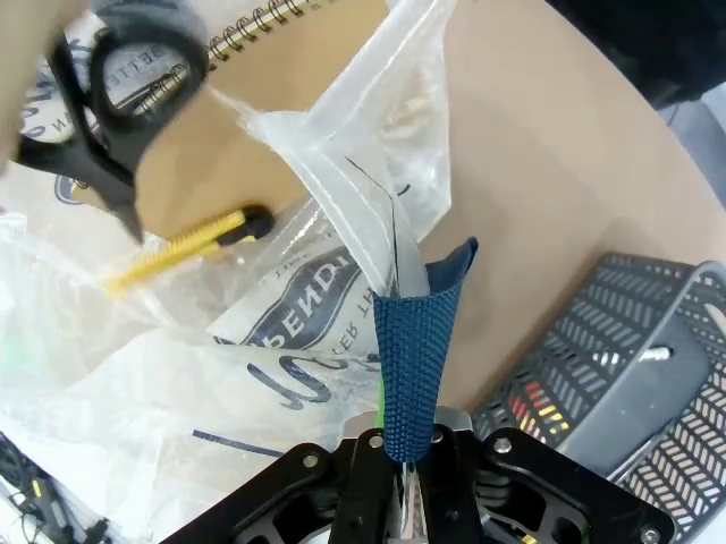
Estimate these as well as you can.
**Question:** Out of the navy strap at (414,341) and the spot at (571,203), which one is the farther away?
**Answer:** The spot at (571,203) is the farther one.

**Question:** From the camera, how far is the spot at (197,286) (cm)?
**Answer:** 30.2 centimeters, roughly.

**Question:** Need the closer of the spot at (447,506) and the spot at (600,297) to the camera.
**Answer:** Going with the spot at (447,506).

